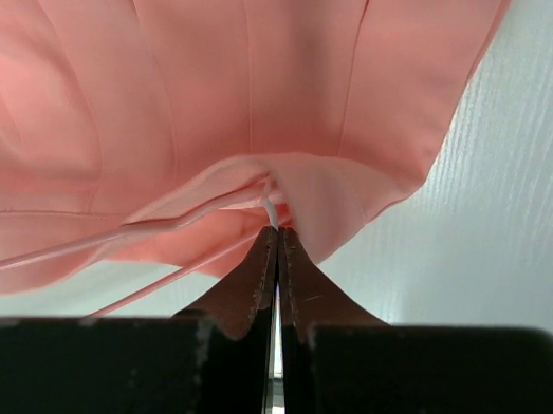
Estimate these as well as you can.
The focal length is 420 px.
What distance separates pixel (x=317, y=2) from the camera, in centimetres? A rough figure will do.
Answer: 16 cm.
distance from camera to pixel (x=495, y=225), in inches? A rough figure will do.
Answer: 8 in.
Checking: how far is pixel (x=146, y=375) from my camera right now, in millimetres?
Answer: 35 mm.
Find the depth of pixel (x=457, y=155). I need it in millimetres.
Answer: 190 mm.
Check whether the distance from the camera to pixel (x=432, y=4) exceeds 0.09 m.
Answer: Yes.
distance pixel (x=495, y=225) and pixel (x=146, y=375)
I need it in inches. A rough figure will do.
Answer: 8 in.
